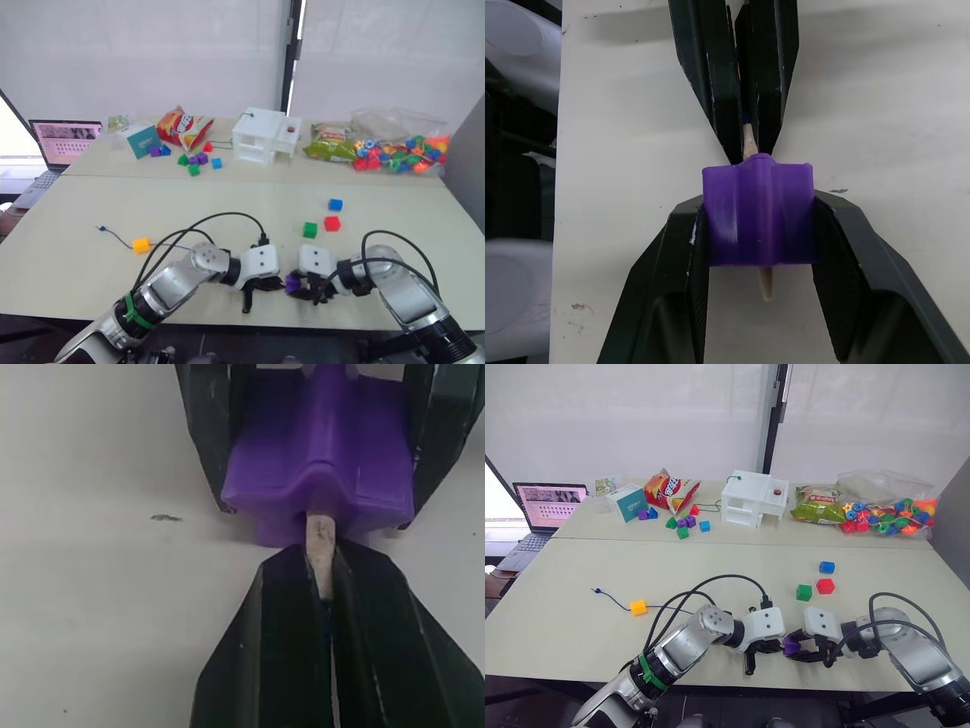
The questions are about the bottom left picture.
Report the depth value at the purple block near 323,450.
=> 8.5 cm.
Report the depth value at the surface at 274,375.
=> 10.0 cm.
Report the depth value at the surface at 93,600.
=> 10.7 cm.
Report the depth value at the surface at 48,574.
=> 10.9 cm.
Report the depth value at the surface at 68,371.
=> 13.1 cm.
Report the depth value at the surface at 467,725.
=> 5.9 cm.
